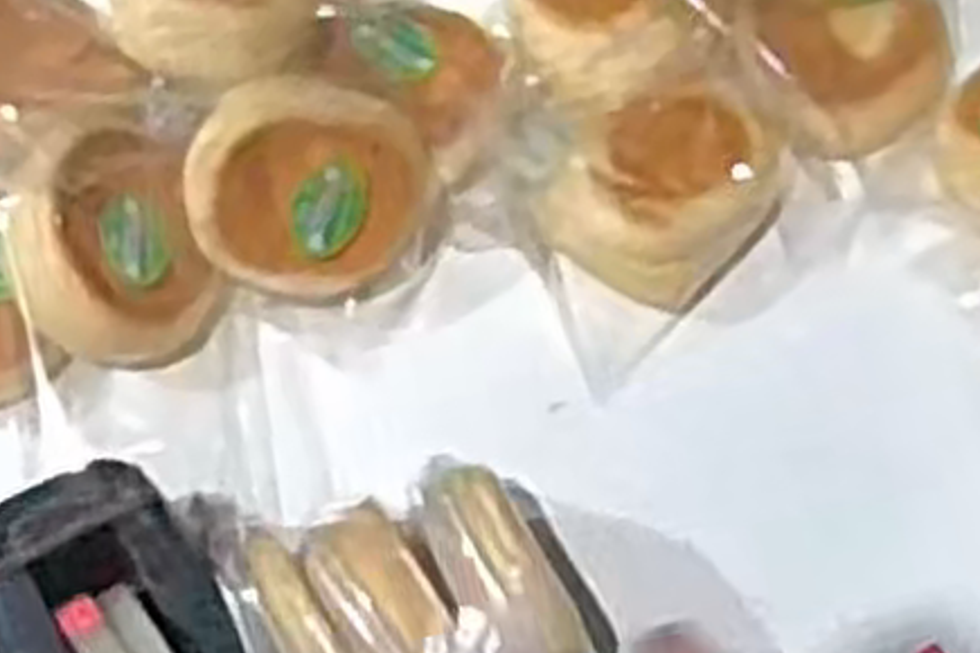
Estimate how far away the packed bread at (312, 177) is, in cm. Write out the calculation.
Opposite edges: (182, 194), (441, 196)
Physical size ≈ 10.3 cm
Size in the image = sqrt((441 - 182)^2 + (196 - 194)^2) = 259 px
Focal length ≈ 1730 px
Depth = focal length * physical size / size in the image = 1730 * 10.3 / 259 = 68.8 cm
